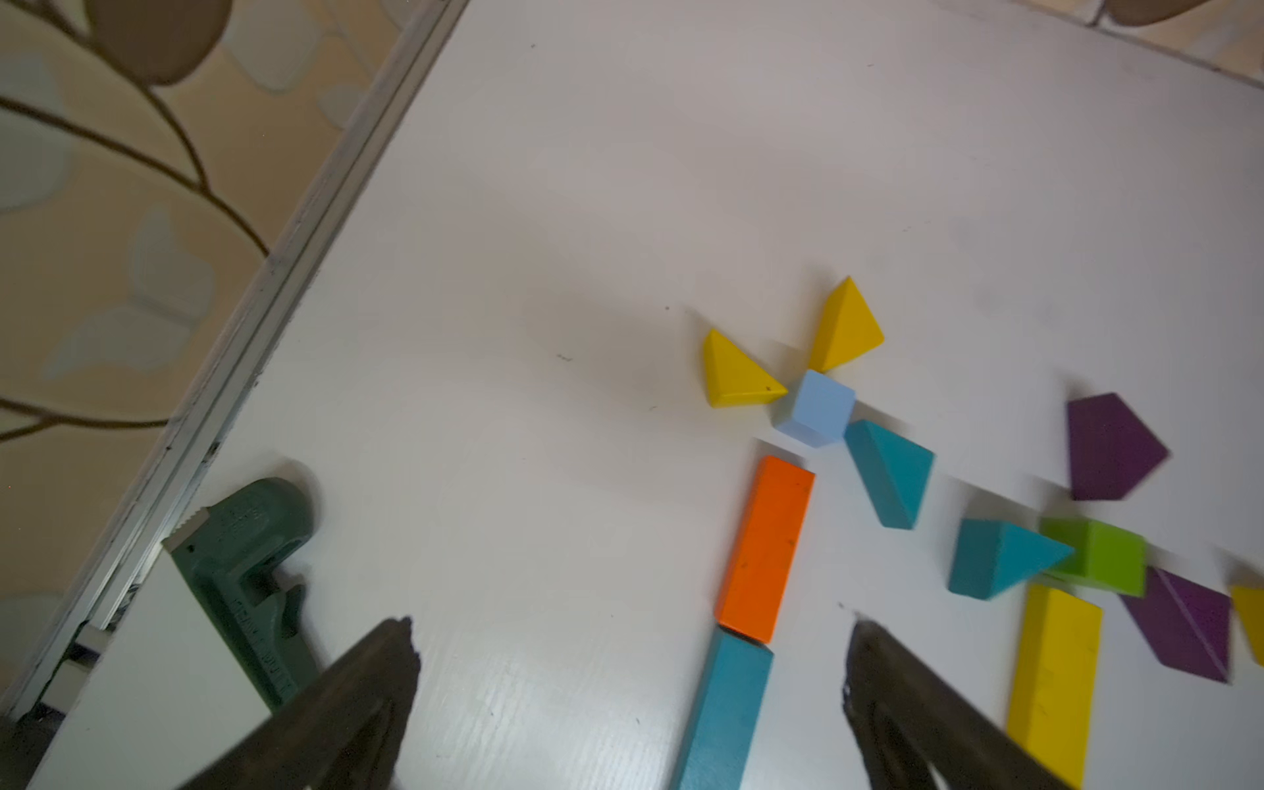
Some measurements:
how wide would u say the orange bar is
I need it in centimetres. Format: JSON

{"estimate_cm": 3.1}

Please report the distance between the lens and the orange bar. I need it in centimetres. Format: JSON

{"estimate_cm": 23.2}

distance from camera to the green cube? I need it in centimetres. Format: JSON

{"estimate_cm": 22.8}

